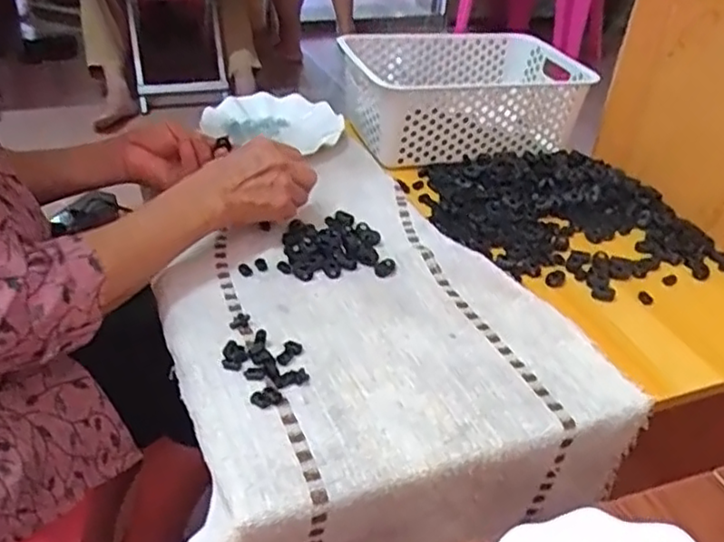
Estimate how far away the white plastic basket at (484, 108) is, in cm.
92.5
